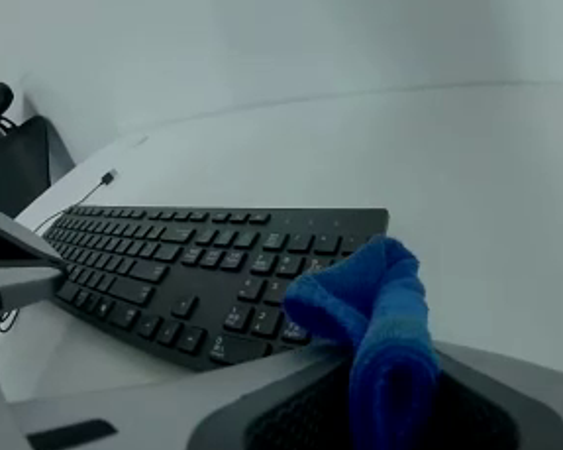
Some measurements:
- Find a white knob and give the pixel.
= No white knob in view
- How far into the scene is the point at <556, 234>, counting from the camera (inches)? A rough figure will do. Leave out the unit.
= 6
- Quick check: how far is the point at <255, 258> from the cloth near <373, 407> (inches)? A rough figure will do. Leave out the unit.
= 6
